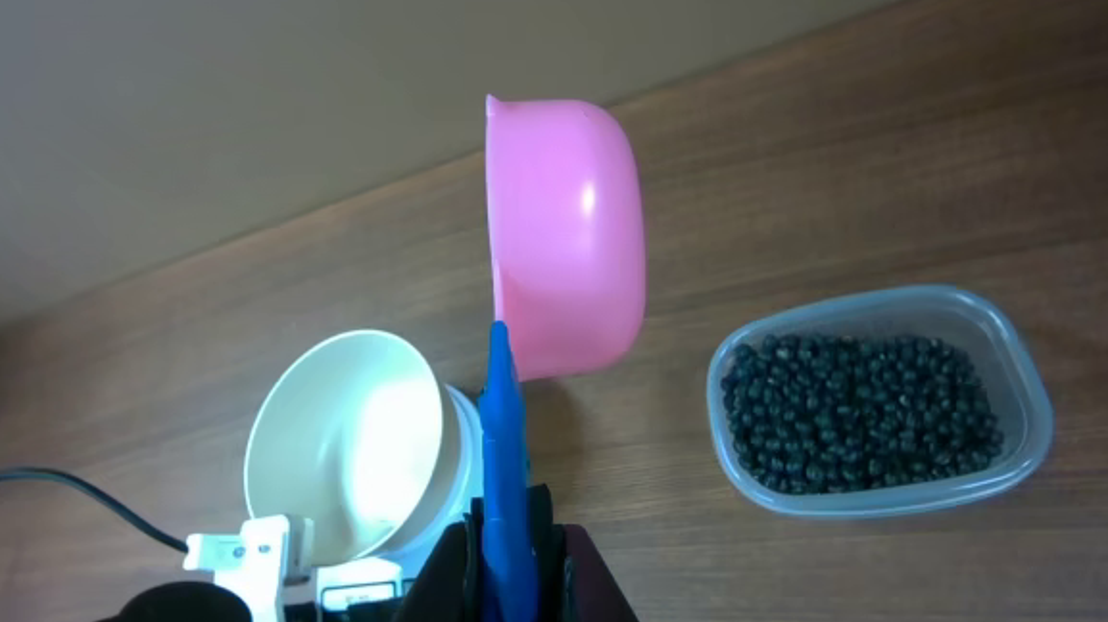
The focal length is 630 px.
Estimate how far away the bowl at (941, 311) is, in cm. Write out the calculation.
Physical span ≈ 12.1 cm
Edge pixels: (861, 295), (896, 513)
Span in pixels = sqrt((896 - 861)^2 + (513 - 295)^2) = 221 px
Depth = focal length * physical span / span in pixels = 630 * 12.1 / 221 = 34.5 cm
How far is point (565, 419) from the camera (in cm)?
48.3
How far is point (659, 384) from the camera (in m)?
0.464
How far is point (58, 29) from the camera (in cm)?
50.3
